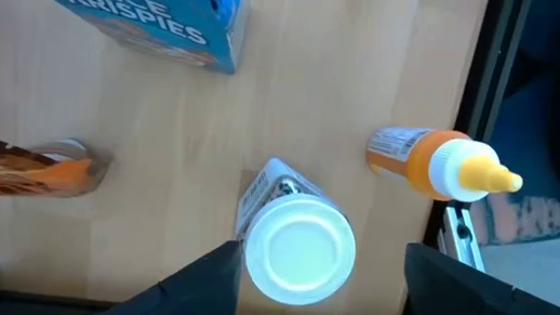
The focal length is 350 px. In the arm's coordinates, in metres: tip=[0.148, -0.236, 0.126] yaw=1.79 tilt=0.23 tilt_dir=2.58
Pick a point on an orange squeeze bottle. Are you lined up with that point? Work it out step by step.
Orange squeeze bottle: at (432, 170)
Spot straight below the gripper: (303, 231)
Gap right in the image: about 0.065 m
Gap up in the image: about 0.021 m
Image right, in the arm's axes = (cos(yaw), sin(yaw)) = (cos(1.79), sin(1.79)) = (-0.217, 0.976)
Image up, in the arm's axes = (-sin(yaw), cos(yaw)) = (-0.976, -0.217)
Move = gap right * image right + gap up * image up = 0.065 * (-0.217, 0.976) + 0.021 * (-0.976, -0.217) = (-0.035, 0.059) m
Target = tip + move = (0.148, -0.236) + (-0.035, 0.059) = (0.113, -0.177) m
Length of the move = sqrt((-0.035)^2 + 0.059^2) = 0.069 m
Lined up (within 0.02 m)? 0.069 >= 0.02, so no
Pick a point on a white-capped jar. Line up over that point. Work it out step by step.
White-capped jar: at (297, 249)
Spot straight below the gripper: (303, 231)
Gap right in the image: about -0.002 m
Gap up in the image: about -0.007 m
Image right, in the arm's axes = (cos(yaw), sin(yaw)) = (cos(1.79), sin(1.79)) = (-0.217, 0.976)
Image up, in the arm's axes = (-sin(yaw), cos(yaw)) = (-0.976, -0.217)
Move = gap right * image right + gap up * image up = -0.002 * (-0.217, 0.976) + (-0.007) * (-0.976, -0.217) = (0.007, 0.000) m
Target = tip + move = (0.148, -0.236) + (0.007, 0.000) = (0.155, -0.236) m
Length of the move = sqrt(0.007^2 + 0.000^2) = 0.007 m
Lined up to begin with (within 0.02 m)? 0.007 < 0.02, so yes
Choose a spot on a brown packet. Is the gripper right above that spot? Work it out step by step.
Brown packet: at (15, 175)
Spot straight below the gripper: (303, 231)
Gap right in the image: about -0.114 m
Gap up in the image: about 0.021 m
Image right, in the arm's axes = (cos(yaw), sin(yaw)) = (cos(1.79), sin(1.79)) = (-0.217, 0.976)
Image up, in the arm's axes = (-sin(yaw), cos(yaw)) = (-0.976, -0.217)
Move = gap right * image right + gap up * image up = -0.114 * (-0.217, 0.976) + 0.021 * (-0.976, -0.217) = (0.004, -0.116) m
Target = tip + move = (0.148, -0.236) + (0.004, -0.116) = (0.152, -0.352) m
Length of the move = sqrt(0.004^2 + (-0.116)^2) = 0.116 m
Lined up (within 0.02 m)? 0.116 >= 0.02, so no
